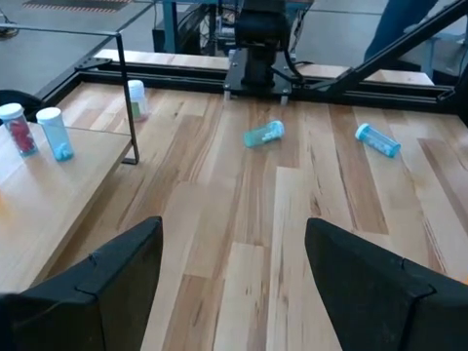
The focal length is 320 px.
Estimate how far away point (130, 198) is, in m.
0.403
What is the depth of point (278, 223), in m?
0.370
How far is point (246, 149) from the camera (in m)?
0.480
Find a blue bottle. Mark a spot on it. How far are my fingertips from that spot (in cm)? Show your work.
Where the fingertips would meet: at (241, 233), depth ≈ 11.0 cm
Blue bottle: at (369, 136), depth ≈ 48.2 cm
Forward = object depth − fingertip depth = 48.2 − 11.0 = 37.2 cm
Right of the fingertips ≈ 23.1 cm
Down from the fingertips ≈ -8.3 cm
Total distance = √(forward² + right² + down²) = √(37.2² + 23.1² + (-8.3)²) = 44.6 cm
